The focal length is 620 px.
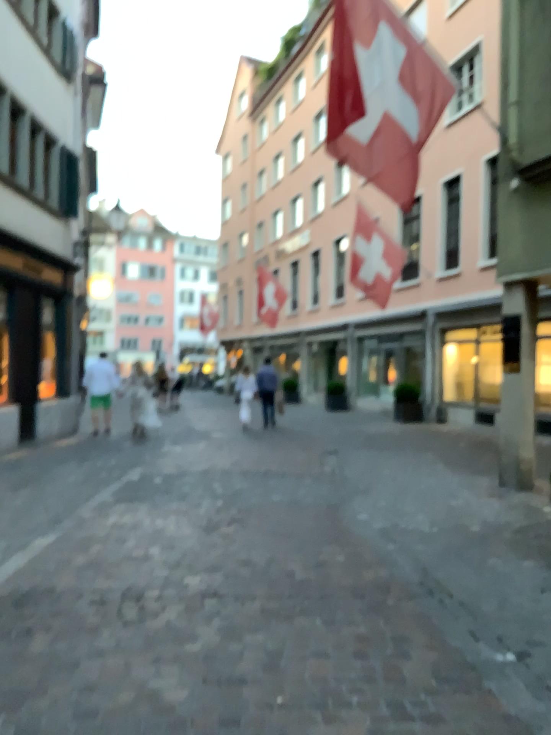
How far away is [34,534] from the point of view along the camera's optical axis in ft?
15.5

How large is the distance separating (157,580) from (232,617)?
2.41ft

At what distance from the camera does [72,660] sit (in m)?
2.79

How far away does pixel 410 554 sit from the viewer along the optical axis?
14.9ft

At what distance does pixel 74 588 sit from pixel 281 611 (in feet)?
4.13

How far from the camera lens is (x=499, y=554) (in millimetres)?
4578

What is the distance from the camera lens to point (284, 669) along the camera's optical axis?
8.95ft

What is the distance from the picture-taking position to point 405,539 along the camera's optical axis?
16.0 feet

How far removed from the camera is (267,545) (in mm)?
4613

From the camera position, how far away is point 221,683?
8.49ft

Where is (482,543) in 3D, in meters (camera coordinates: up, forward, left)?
(-1.42, 4.84, -1.62)

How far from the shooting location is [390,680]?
2686 mm

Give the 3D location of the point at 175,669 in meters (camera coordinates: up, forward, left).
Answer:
(-1.35, 2.71, 0.43)

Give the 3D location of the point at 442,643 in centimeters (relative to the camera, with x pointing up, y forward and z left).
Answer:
(-141, 310, -84)
